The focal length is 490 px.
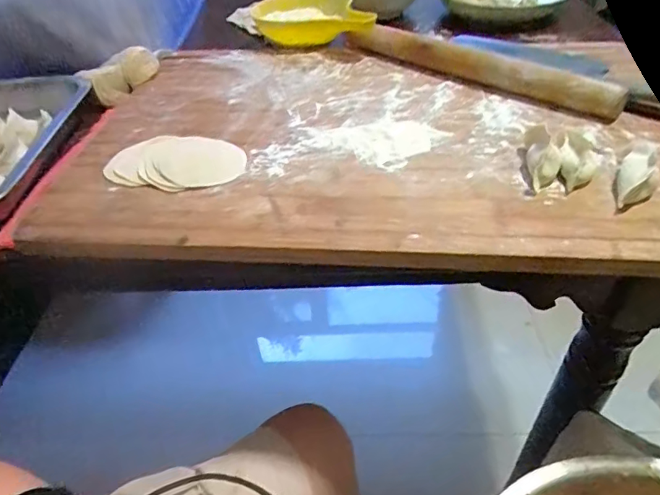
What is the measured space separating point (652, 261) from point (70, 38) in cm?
74.1

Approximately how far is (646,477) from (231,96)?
564 mm

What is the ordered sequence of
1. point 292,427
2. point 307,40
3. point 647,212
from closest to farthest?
1. point 647,212
2. point 292,427
3. point 307,40

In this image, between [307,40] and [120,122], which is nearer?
[120,122]

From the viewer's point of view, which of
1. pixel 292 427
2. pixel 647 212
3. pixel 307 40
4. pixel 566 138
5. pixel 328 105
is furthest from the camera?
pixel 307 40

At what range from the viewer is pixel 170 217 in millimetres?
402

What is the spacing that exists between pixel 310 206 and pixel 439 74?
0.274 m

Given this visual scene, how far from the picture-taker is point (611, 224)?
363 mm

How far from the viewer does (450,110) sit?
499 mm

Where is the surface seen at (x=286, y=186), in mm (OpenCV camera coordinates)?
(-38, -53, 424)

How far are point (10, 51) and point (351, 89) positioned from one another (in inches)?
23.63

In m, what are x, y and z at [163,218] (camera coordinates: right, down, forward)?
(-0.137, -0.024, 0.402)

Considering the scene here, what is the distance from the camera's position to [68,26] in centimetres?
63.8

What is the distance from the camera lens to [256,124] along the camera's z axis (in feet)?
1.689

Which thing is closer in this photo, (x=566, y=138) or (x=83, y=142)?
(x=566, y=138)

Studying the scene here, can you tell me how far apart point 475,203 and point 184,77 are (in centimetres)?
41.1

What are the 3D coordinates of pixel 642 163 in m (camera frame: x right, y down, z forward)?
(0.239, -0.065, 0.373)

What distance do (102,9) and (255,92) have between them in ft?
0.678

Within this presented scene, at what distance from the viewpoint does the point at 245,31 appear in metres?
0.749

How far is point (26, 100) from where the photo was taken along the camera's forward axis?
23.53 inches

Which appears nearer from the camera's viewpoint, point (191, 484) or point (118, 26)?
point (191, 484)

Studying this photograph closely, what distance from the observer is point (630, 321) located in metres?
0.523

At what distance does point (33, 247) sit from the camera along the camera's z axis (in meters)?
0.402
